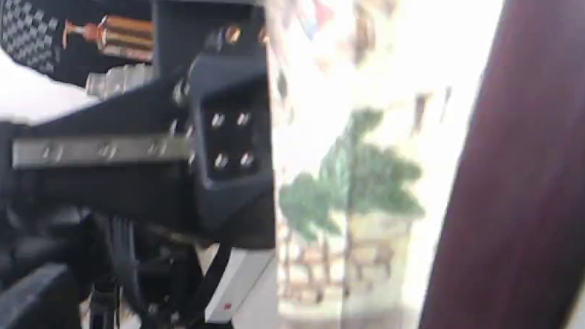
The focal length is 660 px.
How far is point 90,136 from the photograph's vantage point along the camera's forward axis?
210 millimetres

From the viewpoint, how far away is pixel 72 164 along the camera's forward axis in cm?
21.0

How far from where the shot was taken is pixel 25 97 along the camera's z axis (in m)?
3.373

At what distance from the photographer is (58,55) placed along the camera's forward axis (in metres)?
1.745

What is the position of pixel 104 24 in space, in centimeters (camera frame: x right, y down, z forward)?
(-48.7, -36.3, 167.6)

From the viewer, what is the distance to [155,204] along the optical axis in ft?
0.711

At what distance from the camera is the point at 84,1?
1786 mm

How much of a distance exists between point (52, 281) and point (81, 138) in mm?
114

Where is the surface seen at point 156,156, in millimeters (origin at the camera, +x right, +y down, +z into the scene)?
(-45, -3, 215)

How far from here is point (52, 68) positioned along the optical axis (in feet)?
5.797

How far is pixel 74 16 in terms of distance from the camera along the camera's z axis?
1745 millimetres

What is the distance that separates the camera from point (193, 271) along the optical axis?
1.339m

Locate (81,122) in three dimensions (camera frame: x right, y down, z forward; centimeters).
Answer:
(-6.8, -1.4, 20.9)
